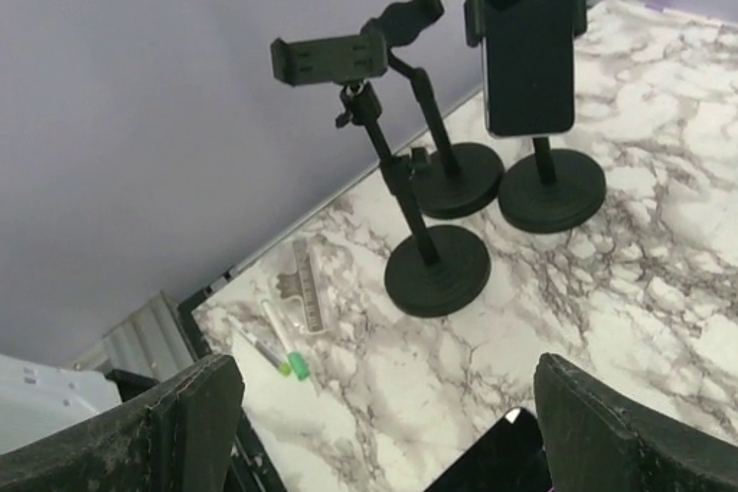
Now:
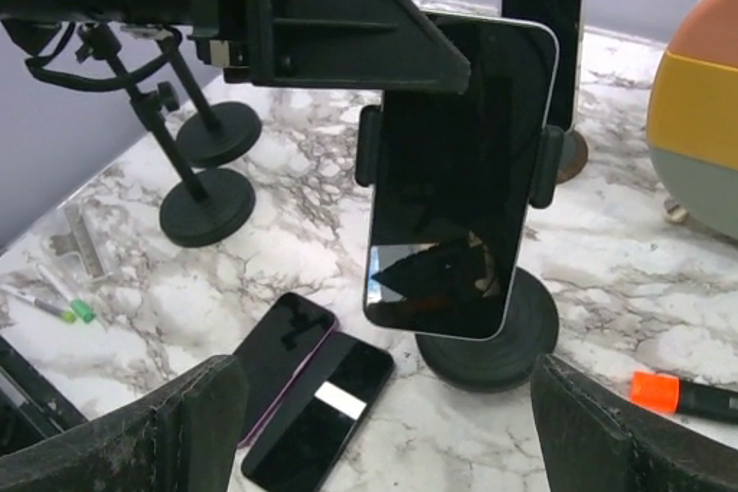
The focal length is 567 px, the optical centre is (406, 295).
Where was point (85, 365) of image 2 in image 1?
[294, 430]
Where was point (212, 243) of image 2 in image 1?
[437, 316]
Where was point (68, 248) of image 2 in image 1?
[292, 291]
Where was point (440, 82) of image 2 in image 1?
out of view
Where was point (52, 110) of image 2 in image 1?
[296, 137]
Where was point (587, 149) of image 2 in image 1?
out of view
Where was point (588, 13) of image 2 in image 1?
out of view
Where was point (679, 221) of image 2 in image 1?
out of view
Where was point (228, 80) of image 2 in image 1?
moved
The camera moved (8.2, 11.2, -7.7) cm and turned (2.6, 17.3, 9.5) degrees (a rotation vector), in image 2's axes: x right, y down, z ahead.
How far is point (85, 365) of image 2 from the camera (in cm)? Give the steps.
Match in image 1: (294, 430)
Lens distortion: small
With the camera's turn undone = (294, 430) rotated by (-2.6, -17.3, -9.5) degrees = (127, 508)
Shift in y = 508 - 365 = 143 px
Pixels from centre = 508 - 295 = 213 px
Depth = (focal length * move down - pixels from centre * move ahead) / shift = (567 * 11.2 - 213 * (-7.7)) / 143 = (6350.4 - (-1640.1)) / 143 = 7990.5 / 143 = 55.9 cm
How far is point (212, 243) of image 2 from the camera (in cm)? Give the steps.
Match in image 1: (437, 316)
Lens distortion: small
With the camera's turn undone = (437, 316) rotated by (-2.6, -17.3, -9.5) degrees = (269, 352)
Shift in y = 352 - 243 = 109 px
Pixels from centre = 352 - 295 = 57 px
Depth = (focal length * move down - pixels from centre * move ahead) / shift = (567 * 11.2 - 57 * (-7.7)) / 109 = (6350.4 - (-438.9)) / 109 = 6789.3 / 109 = 62.3 cm
